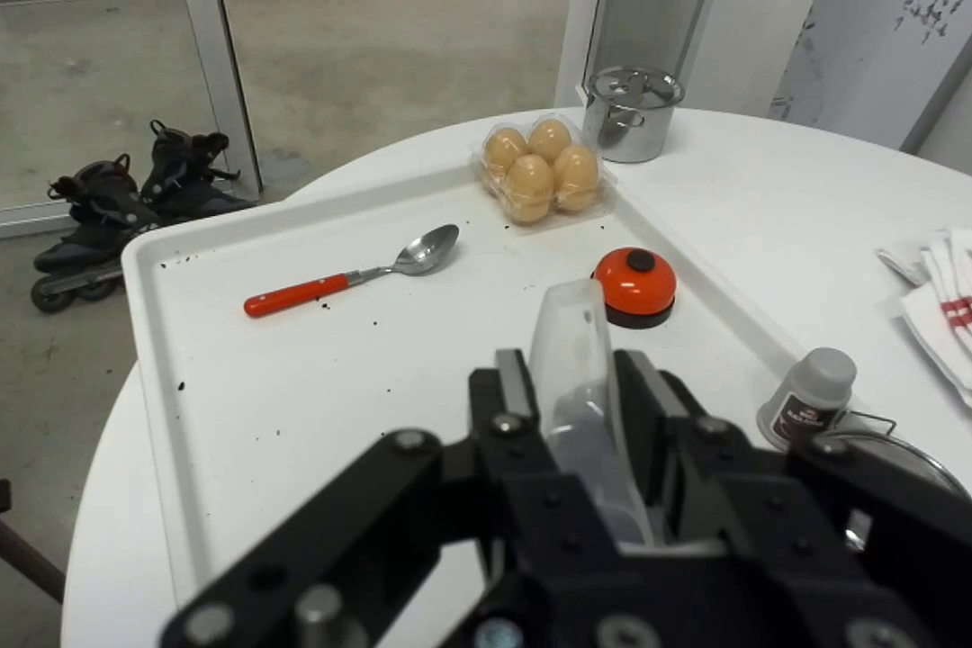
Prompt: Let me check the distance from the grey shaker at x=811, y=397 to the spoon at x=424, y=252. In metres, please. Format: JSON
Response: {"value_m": 0.309}

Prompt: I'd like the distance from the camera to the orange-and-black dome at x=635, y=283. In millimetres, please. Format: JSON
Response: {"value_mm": 506}

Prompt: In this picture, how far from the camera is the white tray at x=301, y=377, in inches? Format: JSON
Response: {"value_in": 19.6}

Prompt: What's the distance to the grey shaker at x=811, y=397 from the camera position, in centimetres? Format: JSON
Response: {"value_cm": 41.1}

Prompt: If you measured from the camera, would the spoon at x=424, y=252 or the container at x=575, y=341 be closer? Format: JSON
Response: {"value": "container"}

